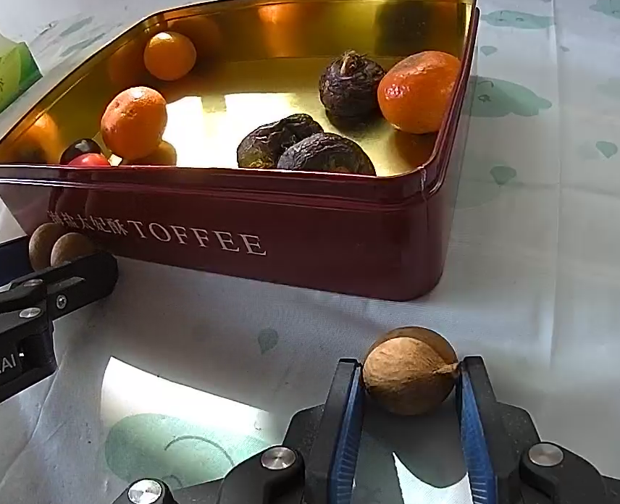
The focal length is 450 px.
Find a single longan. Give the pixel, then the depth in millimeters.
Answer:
(408, 371), 107 millimeters

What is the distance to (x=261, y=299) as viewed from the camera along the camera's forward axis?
15.7cm

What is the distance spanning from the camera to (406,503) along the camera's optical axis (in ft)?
0.336

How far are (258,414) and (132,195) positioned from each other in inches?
3.38

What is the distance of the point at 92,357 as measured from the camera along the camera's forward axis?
0.157 m

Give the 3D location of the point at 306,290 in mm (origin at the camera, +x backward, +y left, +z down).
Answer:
(-156, 2, 13)

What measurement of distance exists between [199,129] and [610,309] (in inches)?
8.83

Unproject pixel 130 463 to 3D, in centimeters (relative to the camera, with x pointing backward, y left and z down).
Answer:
(-12.6, 6.2, 6.7)

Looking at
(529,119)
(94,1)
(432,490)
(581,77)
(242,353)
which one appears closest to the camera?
(432,490)

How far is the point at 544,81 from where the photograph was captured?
21.9 cm

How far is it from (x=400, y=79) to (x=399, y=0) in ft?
0.276

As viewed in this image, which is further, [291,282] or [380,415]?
[291,282]

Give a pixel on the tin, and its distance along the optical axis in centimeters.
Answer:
[295,237], 13.7 centimeters

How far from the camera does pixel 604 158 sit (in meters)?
0.169

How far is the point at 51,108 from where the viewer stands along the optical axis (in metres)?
0.231

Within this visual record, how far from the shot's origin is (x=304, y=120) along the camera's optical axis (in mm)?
175

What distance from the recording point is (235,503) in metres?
0.067

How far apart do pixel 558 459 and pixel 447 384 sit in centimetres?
4.3

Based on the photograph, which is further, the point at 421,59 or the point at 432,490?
the point at 421,59
